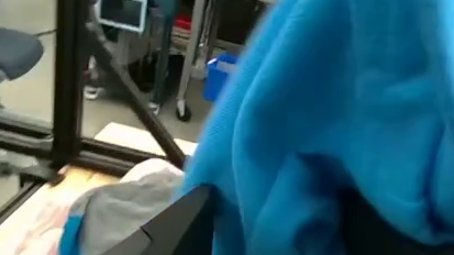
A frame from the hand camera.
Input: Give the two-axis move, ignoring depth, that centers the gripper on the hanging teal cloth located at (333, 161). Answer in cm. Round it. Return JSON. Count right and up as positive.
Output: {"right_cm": 1, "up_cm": 2}
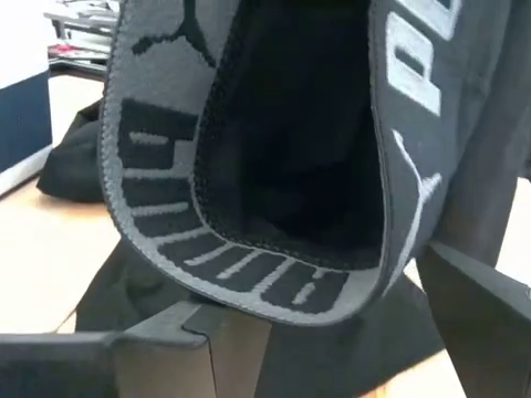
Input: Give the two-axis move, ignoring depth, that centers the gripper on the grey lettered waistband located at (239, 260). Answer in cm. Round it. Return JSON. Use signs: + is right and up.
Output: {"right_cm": -3, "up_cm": 1}
